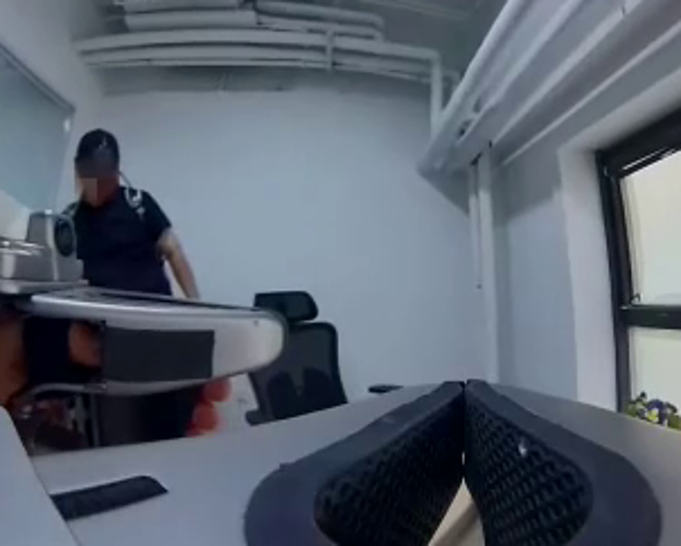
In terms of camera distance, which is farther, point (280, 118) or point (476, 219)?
point (280, 118)

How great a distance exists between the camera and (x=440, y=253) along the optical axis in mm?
2514

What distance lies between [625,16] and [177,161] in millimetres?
2992

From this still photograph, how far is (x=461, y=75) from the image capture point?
91.61 inches

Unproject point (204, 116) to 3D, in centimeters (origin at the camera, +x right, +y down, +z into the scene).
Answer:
(-116.9, -120.9, 266.1)

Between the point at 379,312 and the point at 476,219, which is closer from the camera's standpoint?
the point at 476,219

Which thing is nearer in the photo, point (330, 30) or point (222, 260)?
point (330, 30)

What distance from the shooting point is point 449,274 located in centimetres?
250.8

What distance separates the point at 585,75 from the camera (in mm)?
1067

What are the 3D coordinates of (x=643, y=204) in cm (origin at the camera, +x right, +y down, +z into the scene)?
(138.8, -28.4, 113.8)

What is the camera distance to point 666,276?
3.440 feet

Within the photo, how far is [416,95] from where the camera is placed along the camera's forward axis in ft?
8.442

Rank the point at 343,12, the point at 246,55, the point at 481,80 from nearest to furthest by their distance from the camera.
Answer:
the point at 481,80 < the point at 343,12 < the point at 246,55

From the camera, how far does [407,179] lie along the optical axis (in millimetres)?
2551

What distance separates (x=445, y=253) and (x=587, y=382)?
1422 mm

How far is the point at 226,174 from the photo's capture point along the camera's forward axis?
2.624 m

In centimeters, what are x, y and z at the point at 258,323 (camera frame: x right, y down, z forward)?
(-3.7, 2.3, 16.1)

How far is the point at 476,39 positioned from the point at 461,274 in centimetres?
190.0

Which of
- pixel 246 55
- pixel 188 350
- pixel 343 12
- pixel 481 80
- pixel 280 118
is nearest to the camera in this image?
pixel 188 350

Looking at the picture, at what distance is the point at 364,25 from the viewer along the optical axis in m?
2.109

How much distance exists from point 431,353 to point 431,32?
2.649 m

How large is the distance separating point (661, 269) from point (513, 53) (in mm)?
1180

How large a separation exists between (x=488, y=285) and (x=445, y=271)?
0.508 m
